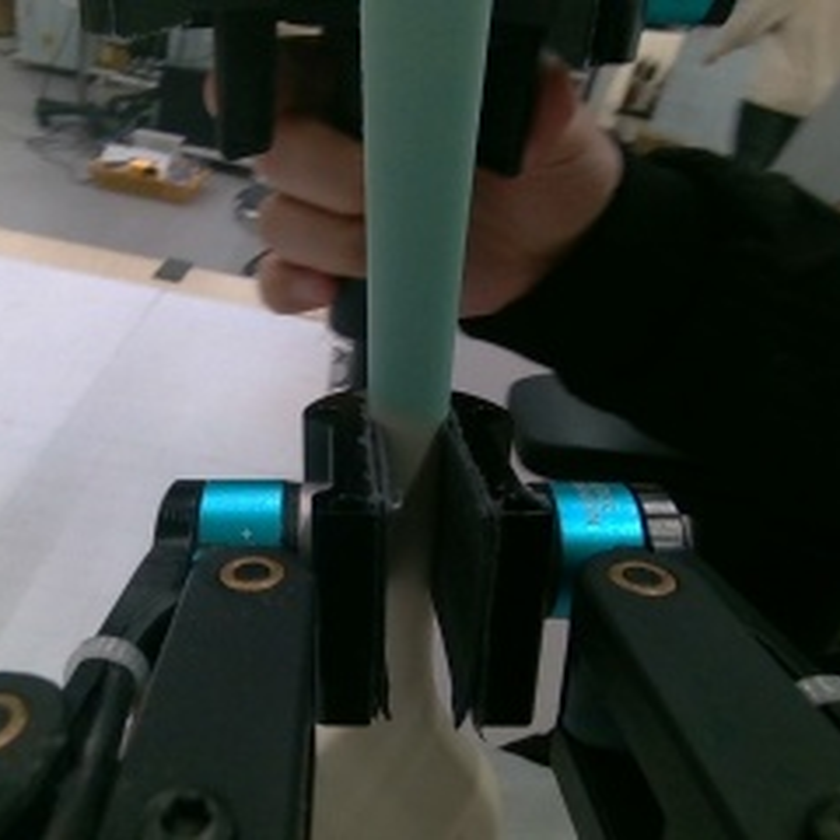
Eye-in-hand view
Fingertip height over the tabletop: 0.14 m
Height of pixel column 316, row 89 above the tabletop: 0.18 m
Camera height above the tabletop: 0.20 m
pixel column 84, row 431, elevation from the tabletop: 0.00 m
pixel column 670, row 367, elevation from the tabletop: 0.11 m
